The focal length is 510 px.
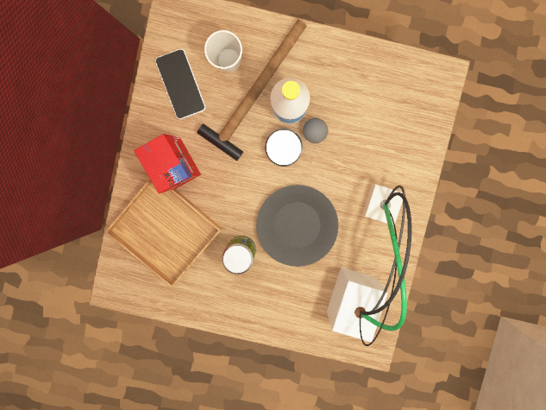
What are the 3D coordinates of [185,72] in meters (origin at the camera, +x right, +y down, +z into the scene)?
(-0.198, -0.297, 1.153)

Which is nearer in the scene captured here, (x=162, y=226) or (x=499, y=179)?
(x=162, y=226)

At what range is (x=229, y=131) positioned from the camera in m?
1.15

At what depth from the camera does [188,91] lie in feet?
3.79

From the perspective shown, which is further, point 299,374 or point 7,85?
point 299,374

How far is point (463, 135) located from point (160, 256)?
137.8 centimetres

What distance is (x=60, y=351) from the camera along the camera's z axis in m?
2.14

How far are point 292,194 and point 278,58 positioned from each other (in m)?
0.31

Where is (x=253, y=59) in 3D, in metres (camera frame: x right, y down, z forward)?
(-0.045, -0.328, 1.155)

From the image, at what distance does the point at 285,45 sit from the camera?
1.13 m

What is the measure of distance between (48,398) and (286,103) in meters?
1.85

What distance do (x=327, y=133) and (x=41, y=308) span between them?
61.96 inches

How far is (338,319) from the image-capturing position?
106.1 centimetres

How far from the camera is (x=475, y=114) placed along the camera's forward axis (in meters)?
2.02

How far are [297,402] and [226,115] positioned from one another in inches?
56.53

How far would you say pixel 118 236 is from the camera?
3.923 ft

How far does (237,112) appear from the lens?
3.748 ft

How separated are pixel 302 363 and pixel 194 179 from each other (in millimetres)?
1225

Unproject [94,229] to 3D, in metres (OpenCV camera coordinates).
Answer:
(-0.695, 0.094, 2.011)

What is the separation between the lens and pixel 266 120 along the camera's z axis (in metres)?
1.17
